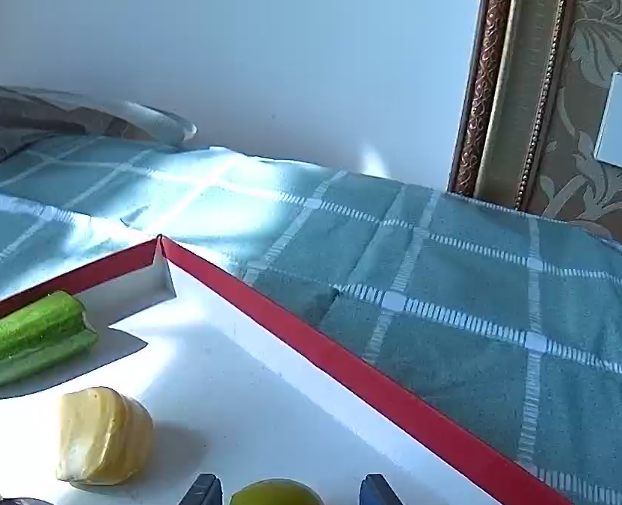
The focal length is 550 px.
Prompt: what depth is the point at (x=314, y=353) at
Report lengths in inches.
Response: From where the picture was taken, the point at (x=314, y=353) is about 10 in away.

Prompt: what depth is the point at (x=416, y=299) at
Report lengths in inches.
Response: From where the picture was taken, the point at (x=416, y=299) is about 14 in away.

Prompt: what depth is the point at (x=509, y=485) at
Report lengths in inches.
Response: From where the picture was taken, the point at (x=509, y=485) is about 8 in away.

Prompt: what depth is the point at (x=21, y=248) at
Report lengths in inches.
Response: From where the picture was taken, the point at (x=21, y=248) is about 14 in away.

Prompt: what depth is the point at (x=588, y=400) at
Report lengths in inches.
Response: From where the picture was taken, the point at (x=588, y=400) is about 11 in away.

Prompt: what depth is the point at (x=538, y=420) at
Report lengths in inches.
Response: From where the picture was taken, the point at (x=538, y=420) is about 10 in away.

